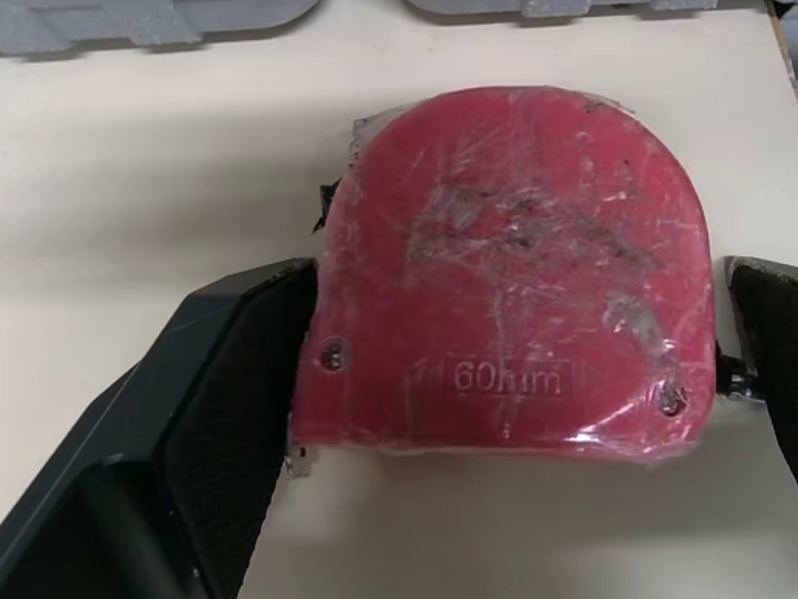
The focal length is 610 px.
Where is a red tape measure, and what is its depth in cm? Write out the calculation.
Position in the image: (507, 280)
Opposite edges: (321, 263), (710, 278)
Size in pixels = sqrt((710 - 321)**2 + (278 - 263)**2) = 389 px
Real size ~ 5.5 cm
Depth = focal length * real size / size in pixels = 610 * 5.5 / 389 = 8.6 cm
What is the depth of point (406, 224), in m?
0.086
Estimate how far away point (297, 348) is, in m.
0.091
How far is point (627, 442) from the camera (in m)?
0.075
